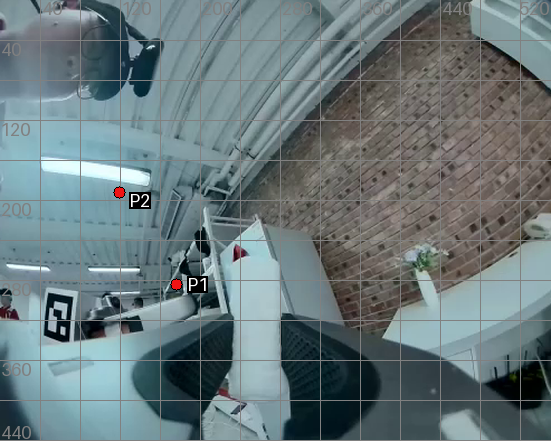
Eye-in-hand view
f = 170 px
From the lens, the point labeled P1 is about 3.0 m away.
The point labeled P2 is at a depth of 1.9 m.
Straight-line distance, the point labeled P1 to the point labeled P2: 2.1 m.
